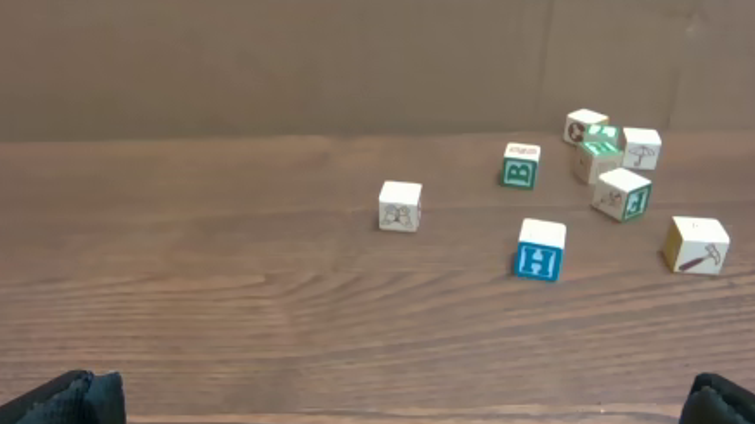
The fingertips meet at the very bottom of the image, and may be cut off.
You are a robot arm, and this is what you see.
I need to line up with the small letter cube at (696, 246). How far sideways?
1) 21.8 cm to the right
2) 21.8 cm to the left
1
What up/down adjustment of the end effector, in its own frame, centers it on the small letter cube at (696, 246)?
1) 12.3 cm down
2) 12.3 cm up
1
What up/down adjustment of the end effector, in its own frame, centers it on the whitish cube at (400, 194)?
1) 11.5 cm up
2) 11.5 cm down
2
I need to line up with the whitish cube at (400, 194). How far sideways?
1.4 cm to the right.
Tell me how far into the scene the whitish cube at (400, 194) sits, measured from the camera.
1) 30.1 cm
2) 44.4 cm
2
